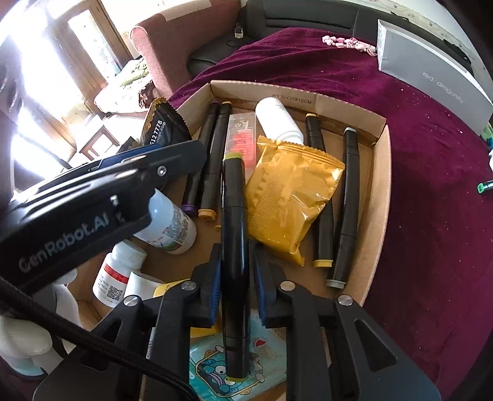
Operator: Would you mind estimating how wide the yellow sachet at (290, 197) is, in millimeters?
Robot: About 50 mm.
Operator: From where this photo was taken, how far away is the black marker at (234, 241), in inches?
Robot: 4.1 in or so.
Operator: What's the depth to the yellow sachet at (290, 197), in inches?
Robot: I'd estimate 4.3 in.
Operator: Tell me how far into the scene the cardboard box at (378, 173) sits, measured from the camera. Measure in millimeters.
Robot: Looks like 121 mm.
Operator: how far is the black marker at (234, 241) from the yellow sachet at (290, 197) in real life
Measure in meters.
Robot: Approximately 0.041 m.
